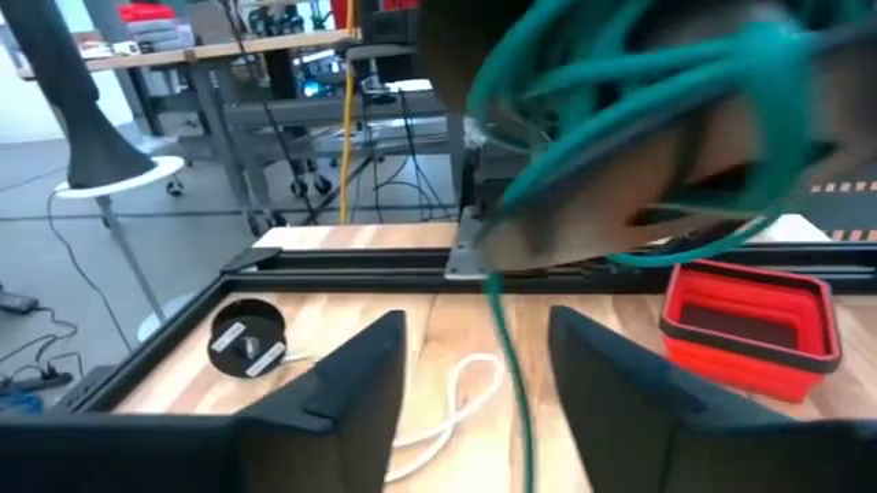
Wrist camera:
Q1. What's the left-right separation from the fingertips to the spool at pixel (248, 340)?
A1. Left: 18.6 centimetres.

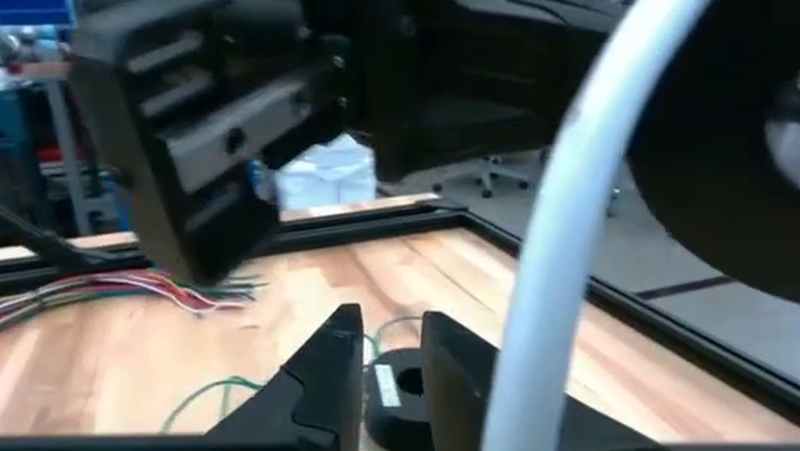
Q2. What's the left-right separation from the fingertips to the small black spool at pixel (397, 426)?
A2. Right: 2.0 centimetres.

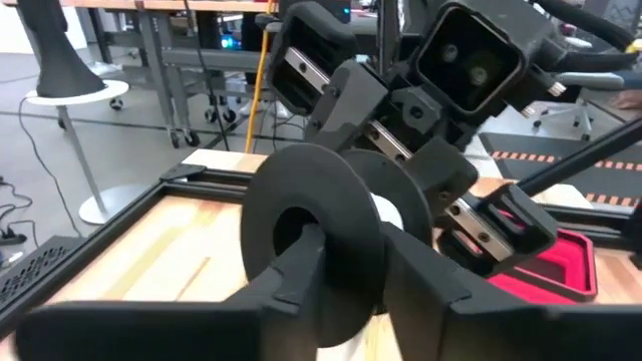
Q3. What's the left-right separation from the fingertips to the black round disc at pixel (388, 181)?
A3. Right: 1.6 centimetres.

